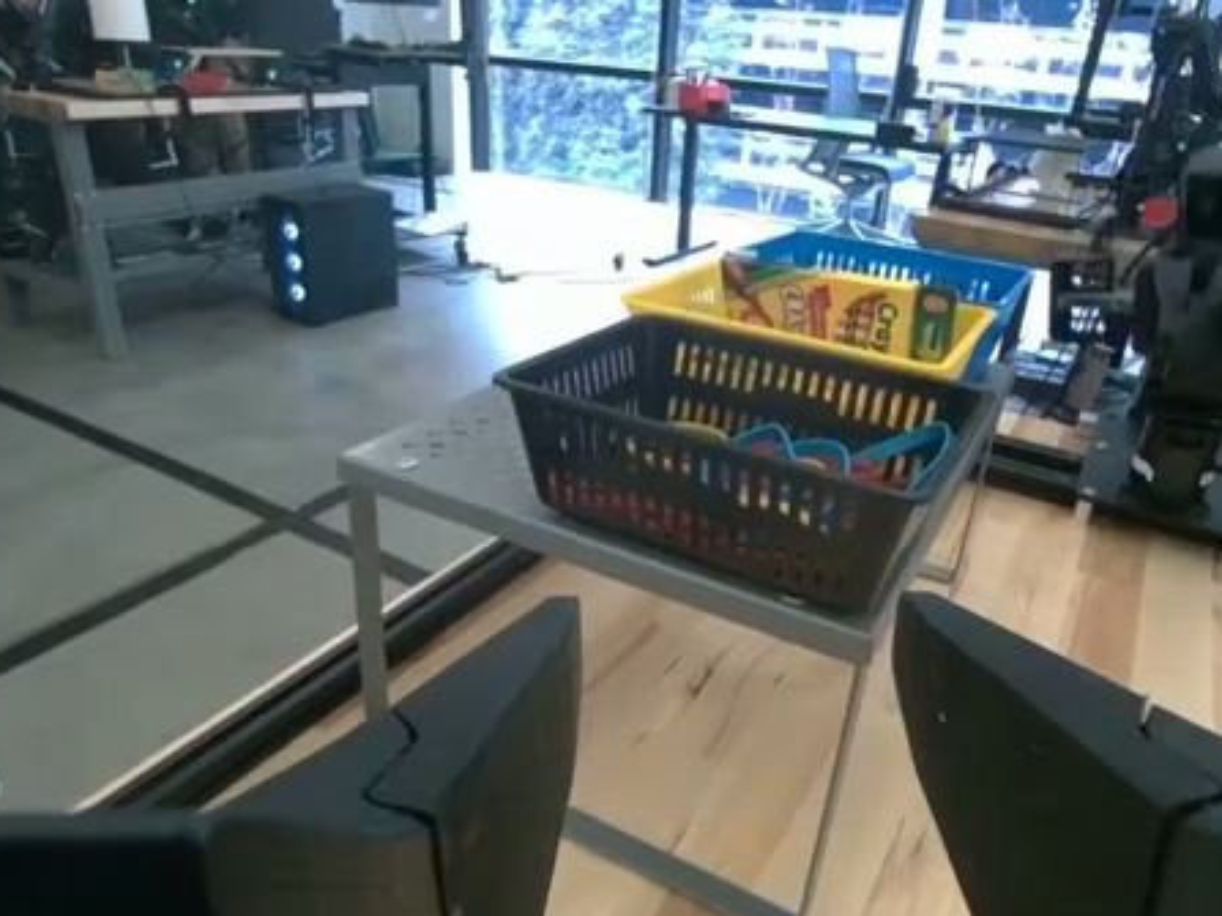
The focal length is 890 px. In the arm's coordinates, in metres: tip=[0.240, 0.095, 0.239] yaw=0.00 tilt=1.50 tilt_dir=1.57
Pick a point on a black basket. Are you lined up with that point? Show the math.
Black basket: at (734, 458)
Where the gripper would land, going straight down: below the picture
Error right in the picture ≈ 0.011 m
Error up in the picture ≈ 0.160 m
Picture right, in the arm's axes = (cos(yaw), sin(yaw)) = (cos(0.00), sin(0.00)) = (1.000, 0.000)
Picture up, in the arm's axes = (-sin(yaw), cos(yaw)) = (0.000, 1.000)
Move = error right × picture right + error up × picture up = 0.011 × (1.000, 0.000) + 0.160 × (0.000, 1.000) = (0.011, 0.160) m
Target = tip + move = (0.240, 0.095) + (0.011, 0.160) = (0.251, 0.255) m
Length of the move = √(0.011² + 0.160²) = 0.160 m
Lined up (within 0.02 m)? 0.160 ≥ 0.02, so no
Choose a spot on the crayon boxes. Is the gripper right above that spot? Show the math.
Crayon boxes: at (843, 315)
Where the gripper would land, going straight down: below the picture
Error right in the picture ≈ 0.077 m
Error up in the picture ≈ 0.343 m
Picture right, in the arm's axes = (cos(yaw), sin(yaw)) = (cos(0.00), sin(0.00)) = (1.000, 0.000)
Picture up, in the arm's axes = (-sin(yaw), cos(yaw)) = (0.000, 1.000)
Move = error right × picture right + error up × picture up = 0.077 × (1.000, 0.000) + 0.343 × (0.000, 1.000) = (0.077, 0.343) m
Target = tip + move = (0.240, 0.095) + (0.077, 0.343) = (0.317, 0.438) m
Length of the move = √(0.077² + 0.343²) = 0.352 m
Lined up (within 0.02 m)? 0.352 ≥ 0.02, so no
